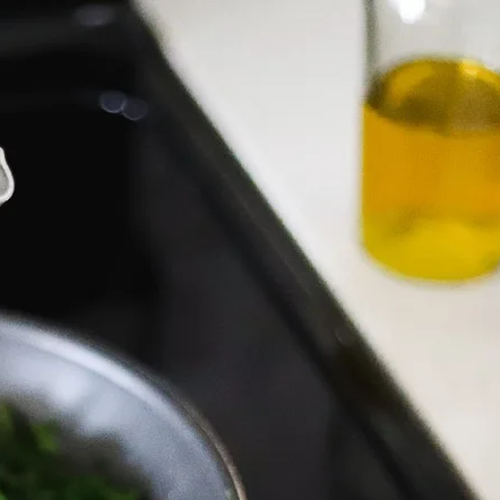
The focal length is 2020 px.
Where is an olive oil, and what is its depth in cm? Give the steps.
Pixel: (440, 167)
Edge pixels: (434, 278), (442, 59)
Apparent size = sqrt((442 - 434)**2 + (278 - 59)**2) = 219 px
Actual size ~ 8.7 cm
Depth = focal length * actual size / apparent size = 2020 * 8.7 / 219 = 80.2 cm
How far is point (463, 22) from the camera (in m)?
0.796
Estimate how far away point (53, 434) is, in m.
0.785
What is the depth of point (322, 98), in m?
0.932
